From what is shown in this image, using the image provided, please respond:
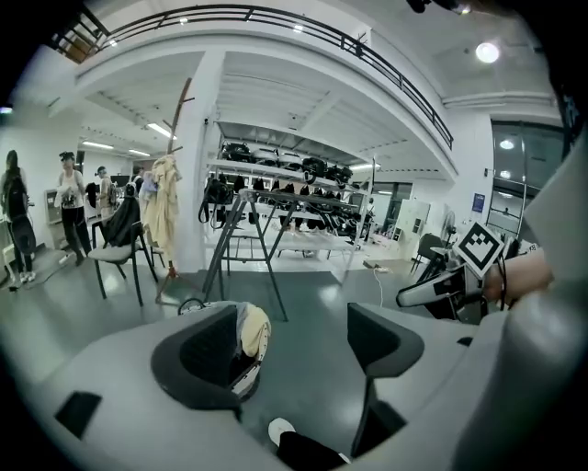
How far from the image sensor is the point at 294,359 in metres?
0.704

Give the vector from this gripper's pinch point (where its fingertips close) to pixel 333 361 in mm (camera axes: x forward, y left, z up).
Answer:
(586, -259, -738)

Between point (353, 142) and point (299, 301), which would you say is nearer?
point (299, 301)

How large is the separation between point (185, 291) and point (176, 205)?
760 mm

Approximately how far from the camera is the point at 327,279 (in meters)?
1.698

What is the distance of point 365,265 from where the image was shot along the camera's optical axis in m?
2.909

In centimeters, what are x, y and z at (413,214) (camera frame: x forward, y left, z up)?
(338.8, -367.4, 71.6)

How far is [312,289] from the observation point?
4.762 feet

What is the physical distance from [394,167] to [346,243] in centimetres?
412.5

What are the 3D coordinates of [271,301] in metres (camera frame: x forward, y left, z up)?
(1.180, 0.187, -0.565)

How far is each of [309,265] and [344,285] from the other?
28.27 inches

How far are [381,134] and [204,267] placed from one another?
404.3 cm

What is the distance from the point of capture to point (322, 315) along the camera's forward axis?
110.7 centimetres

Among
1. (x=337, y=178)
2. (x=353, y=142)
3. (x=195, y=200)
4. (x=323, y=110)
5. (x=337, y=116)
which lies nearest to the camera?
(x=195, y=200)

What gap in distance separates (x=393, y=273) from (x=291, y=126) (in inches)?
150.25

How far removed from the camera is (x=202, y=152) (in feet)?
3.421

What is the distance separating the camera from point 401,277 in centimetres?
201.0

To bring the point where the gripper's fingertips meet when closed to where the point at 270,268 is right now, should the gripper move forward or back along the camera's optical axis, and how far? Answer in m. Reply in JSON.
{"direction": "forward", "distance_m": 0.664}

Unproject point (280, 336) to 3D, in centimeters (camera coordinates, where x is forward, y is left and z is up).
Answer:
(85.7, 8.1, -68.7)

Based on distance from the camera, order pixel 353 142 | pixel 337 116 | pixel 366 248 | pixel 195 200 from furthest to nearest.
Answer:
pixel 366 248
pixel 353 142
pixel 337 116
pixel 195 200

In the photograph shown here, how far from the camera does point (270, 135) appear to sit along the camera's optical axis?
1.387 metres

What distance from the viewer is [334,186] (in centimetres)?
156.0

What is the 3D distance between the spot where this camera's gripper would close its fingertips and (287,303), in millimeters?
1209

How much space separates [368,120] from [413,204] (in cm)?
290.9

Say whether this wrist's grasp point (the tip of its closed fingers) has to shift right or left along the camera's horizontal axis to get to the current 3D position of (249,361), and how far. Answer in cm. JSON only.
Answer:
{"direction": "left", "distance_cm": 21.6}

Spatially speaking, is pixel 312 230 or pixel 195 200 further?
pixel 312 230
